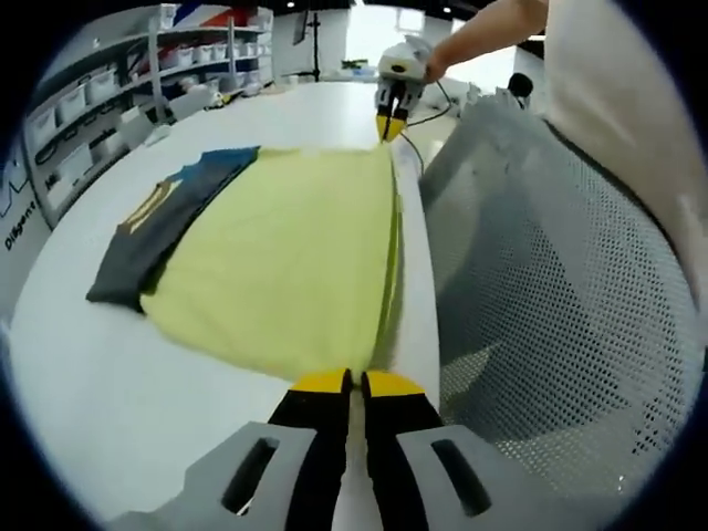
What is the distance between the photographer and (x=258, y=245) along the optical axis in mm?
221

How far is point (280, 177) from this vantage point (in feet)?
1.019

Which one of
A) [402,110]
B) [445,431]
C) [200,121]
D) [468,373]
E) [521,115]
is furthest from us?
[200,121]

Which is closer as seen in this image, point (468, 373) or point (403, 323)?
point (468, 373)

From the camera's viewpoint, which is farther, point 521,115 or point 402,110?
point 402,110

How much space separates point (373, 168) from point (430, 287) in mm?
206

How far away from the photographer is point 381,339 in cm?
16.6

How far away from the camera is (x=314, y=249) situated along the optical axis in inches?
8.57

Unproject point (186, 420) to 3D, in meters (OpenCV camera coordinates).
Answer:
(-0.124, 0.113, 0.106)

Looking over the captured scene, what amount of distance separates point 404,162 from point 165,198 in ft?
1.343

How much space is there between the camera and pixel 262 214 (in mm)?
253

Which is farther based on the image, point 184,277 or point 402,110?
point 402,110

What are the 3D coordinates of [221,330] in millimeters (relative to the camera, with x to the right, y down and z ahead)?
(-108, 51, 158)

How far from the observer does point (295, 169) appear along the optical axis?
327mm

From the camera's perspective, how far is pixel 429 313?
0.186m

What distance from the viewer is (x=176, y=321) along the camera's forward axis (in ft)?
0.512

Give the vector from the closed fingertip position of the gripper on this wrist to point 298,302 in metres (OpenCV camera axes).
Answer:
(-0.045, -0.021, 0.054)

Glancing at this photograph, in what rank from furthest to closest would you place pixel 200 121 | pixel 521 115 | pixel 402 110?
pixel 200 121 → pixel 402 110 → pixel 521 115

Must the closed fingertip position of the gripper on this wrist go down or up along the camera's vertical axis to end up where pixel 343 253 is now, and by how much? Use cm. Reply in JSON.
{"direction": "up", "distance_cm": 6.0}

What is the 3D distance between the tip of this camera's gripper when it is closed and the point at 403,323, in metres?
0.065

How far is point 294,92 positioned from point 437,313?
1.369 meters

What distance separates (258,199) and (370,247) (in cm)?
16.3

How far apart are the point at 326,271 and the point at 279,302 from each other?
48 mm

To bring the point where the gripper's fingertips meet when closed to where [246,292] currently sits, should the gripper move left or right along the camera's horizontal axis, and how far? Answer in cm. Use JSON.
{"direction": "left", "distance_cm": 9.3}

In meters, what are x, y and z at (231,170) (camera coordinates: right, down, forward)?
(-0.204, -0.151, 0.317)

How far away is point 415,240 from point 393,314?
9.3cm

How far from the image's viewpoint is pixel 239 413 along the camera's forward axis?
0.395ft
